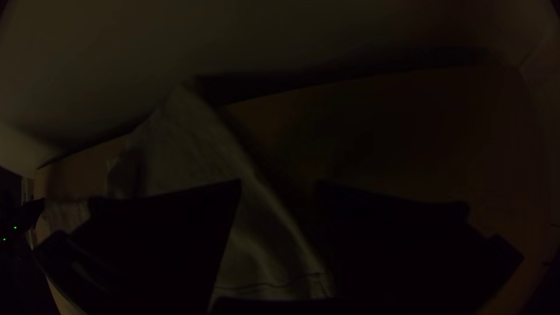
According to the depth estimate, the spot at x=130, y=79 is 14 cm from the camera.
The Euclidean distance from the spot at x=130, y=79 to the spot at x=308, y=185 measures 17 cm.
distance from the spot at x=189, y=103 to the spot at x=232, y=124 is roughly 5 cm
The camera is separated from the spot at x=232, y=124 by 14 cm.
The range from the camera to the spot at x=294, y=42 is 14 cm.
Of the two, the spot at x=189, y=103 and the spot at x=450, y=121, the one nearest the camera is the spot at x=450, y=121.
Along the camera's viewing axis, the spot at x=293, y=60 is 16 cm out.
